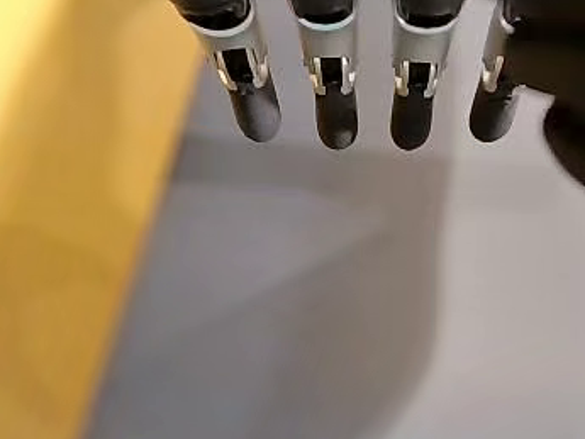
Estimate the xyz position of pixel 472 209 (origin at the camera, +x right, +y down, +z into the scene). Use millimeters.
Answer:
(243, -13, 663)

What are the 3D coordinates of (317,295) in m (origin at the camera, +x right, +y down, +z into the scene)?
(0.034, 0.098, 0.650)

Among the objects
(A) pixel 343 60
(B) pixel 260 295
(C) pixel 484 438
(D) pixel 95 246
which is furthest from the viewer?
(B) pixel 260 295

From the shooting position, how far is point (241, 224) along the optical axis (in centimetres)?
70.2

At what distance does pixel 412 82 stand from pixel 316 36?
6.4cm

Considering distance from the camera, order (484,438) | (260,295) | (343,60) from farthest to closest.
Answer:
(260,295), (484,438), (343,60)

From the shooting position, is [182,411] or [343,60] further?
[182,411]

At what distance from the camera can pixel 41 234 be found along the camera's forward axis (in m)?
0.28

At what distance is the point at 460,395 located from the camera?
57.8cm

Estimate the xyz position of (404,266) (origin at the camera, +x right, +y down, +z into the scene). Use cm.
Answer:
(14.6, 6.2, 64.7)

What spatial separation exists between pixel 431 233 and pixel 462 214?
50mm

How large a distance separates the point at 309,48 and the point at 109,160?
0.21 metres

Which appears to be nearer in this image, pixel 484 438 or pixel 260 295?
pixel 484 438

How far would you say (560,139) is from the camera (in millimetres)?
78

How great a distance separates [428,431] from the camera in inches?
22.51

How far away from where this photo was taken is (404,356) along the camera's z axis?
0.60 m

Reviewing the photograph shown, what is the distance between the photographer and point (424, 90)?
0.20 metres

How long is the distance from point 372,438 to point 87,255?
40.6 cm

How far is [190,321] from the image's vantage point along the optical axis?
0.66 metres

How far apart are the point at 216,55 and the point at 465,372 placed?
1.758 ft

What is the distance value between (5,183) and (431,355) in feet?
1.61

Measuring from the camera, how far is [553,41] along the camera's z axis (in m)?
0.06
